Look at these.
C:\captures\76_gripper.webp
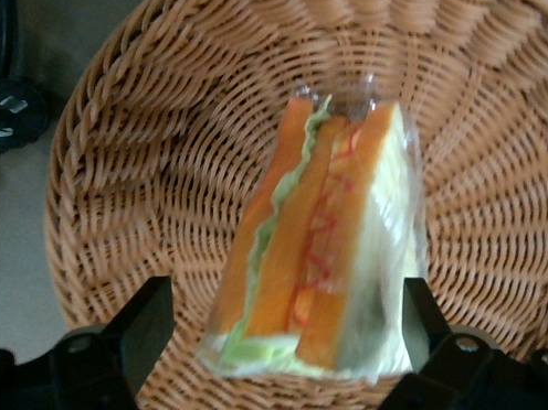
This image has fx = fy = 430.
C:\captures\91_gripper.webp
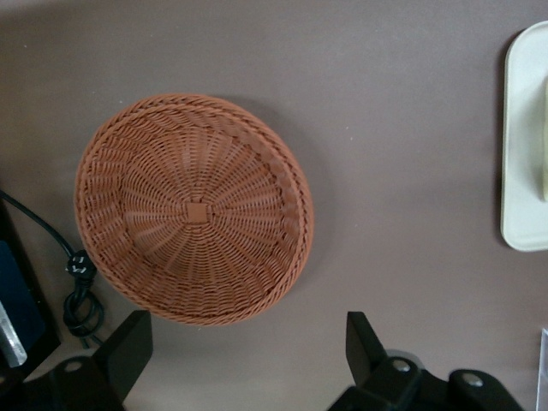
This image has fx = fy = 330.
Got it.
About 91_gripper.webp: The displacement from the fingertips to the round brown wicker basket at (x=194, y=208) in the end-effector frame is 9.4 cm to the left, 0.9 cm up and 27.8 cm forward.
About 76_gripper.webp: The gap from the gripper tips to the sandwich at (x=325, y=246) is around 4.2 cm.
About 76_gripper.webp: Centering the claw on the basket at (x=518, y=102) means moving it 10.6 cm to the right and 6.8 cm up.
